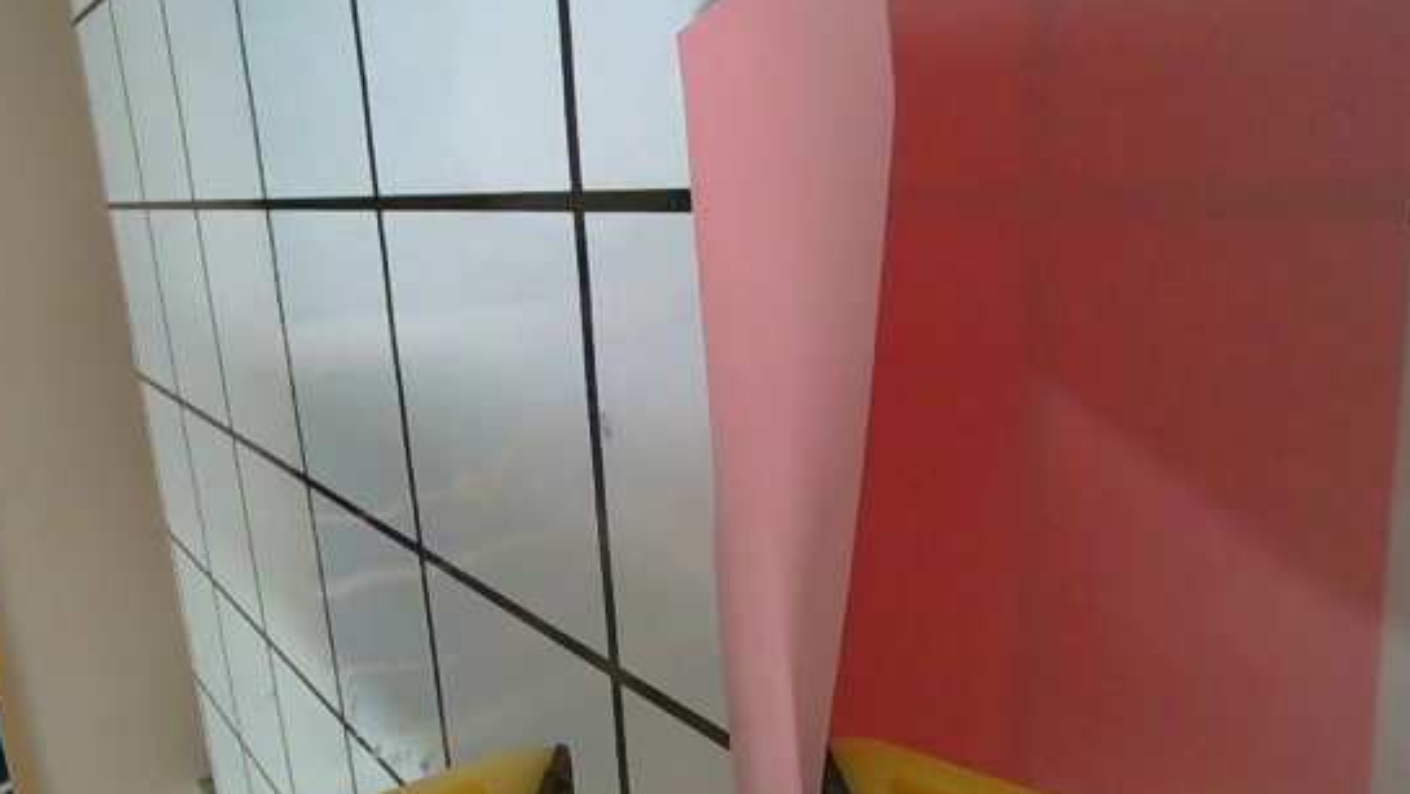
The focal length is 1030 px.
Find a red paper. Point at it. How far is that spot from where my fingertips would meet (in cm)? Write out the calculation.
Where the fingertips would meet: pixel (689, 793), depth ≈ 9.3 cm
Red paper: pixel (1118, 575), depth ≈ 12.0 cm
Forward = object depth − fingertip depth = 12.0 − 9.3 = 2.7 cm
Right of the fingertips ≈ 5.1 cm
Down from the fingertips ≈ -1.6 cm
Straight-line distance = √(forward² + right² + down²) = √(2.7² + 5.1² + (-1.6)²) = 6.0 cm
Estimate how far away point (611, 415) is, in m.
0.20
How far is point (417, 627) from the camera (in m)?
0.31
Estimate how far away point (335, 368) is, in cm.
32.8
